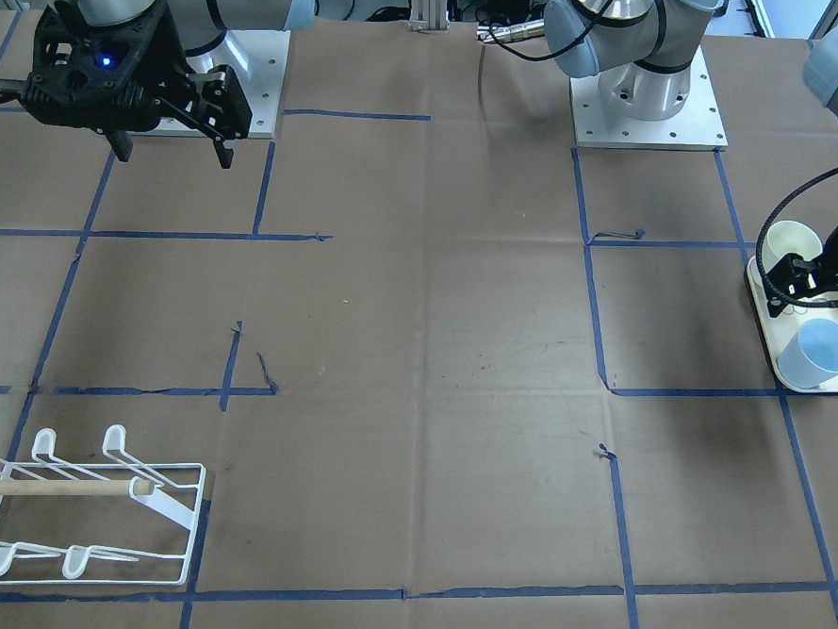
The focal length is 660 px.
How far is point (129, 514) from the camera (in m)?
0.763
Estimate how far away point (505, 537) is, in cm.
77.0
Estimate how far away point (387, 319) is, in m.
0.902
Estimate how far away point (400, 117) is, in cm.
109.0
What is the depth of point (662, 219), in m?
1.015
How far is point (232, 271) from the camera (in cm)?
93.4
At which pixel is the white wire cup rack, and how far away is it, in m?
(103, 540), 0.745 m
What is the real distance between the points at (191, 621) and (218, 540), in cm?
8.4
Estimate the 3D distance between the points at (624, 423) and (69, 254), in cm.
80.5
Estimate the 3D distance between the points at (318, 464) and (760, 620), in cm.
54.0
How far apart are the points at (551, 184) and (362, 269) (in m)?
0.329
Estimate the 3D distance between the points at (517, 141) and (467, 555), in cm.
64.5
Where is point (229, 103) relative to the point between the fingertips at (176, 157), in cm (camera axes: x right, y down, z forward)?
7.7, -2.8, -7.4
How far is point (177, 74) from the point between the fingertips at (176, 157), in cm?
11.8
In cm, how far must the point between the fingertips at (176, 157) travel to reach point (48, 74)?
17.8
